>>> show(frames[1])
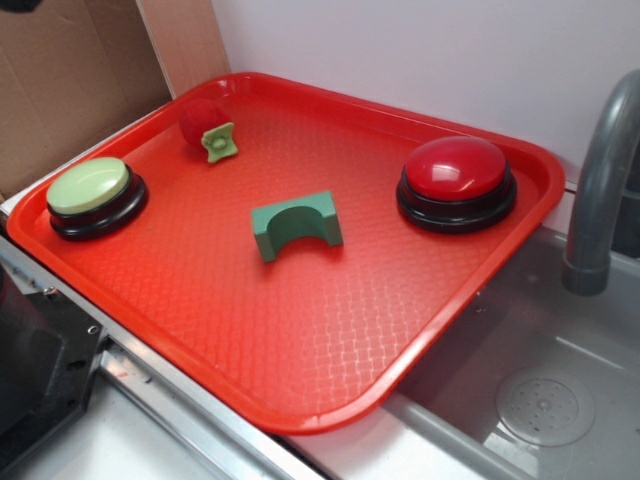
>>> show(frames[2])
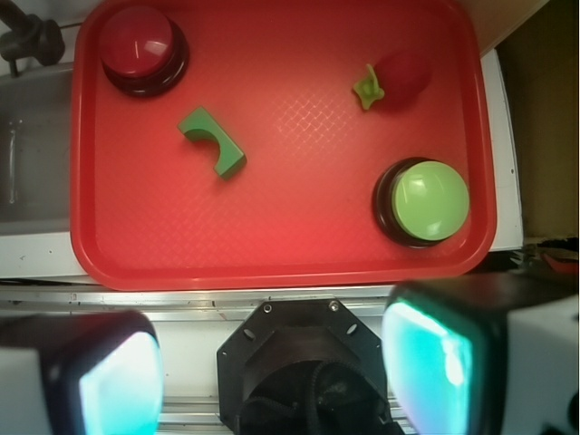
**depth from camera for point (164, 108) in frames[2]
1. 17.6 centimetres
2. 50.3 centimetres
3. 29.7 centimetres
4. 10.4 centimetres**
3. 29.7 centimetres

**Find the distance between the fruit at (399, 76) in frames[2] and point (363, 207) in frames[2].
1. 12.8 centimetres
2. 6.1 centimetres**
1. 12.8 centimetres

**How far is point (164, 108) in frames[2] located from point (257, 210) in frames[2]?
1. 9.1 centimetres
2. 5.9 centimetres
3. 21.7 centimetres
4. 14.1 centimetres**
4. 14.1 centimetres

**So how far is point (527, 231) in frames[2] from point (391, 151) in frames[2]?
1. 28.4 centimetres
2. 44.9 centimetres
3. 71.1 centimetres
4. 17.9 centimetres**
4. 17.9 centimetres

